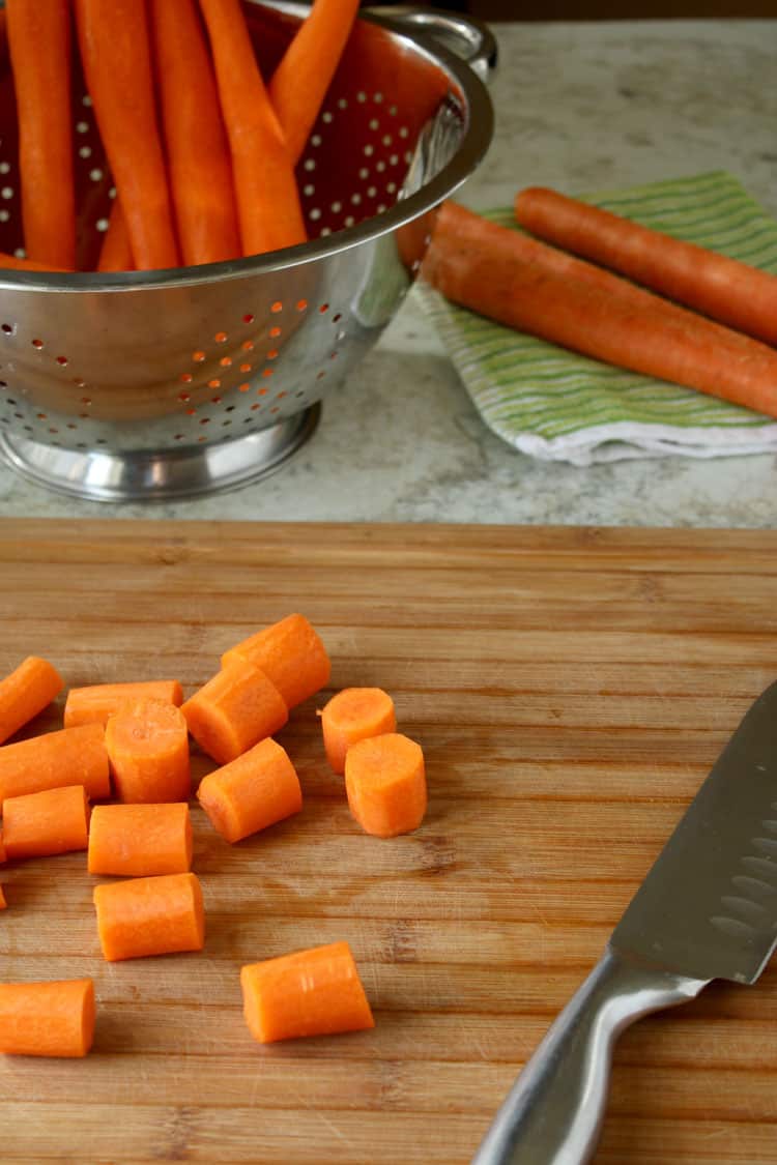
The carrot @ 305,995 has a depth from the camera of 598 mm.
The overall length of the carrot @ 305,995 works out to 36 mm.
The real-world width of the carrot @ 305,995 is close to 25 mm.
